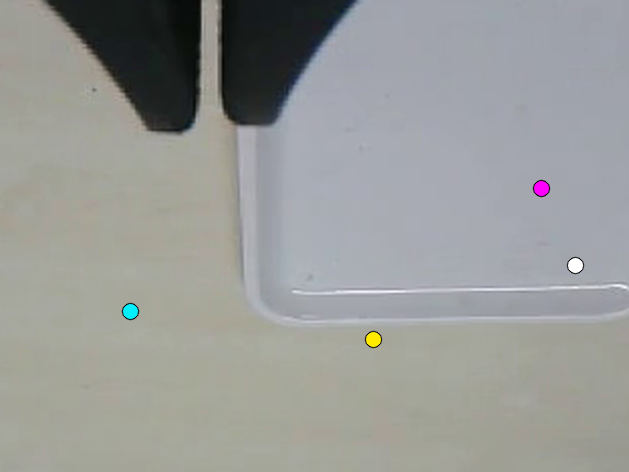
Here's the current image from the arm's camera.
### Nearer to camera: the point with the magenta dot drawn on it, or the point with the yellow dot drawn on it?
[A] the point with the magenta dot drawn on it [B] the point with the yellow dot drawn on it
A

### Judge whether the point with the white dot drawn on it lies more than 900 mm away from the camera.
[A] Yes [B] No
B

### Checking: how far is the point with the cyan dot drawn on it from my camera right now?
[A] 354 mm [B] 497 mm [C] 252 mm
B

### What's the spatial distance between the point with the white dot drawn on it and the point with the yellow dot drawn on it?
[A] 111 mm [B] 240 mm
A

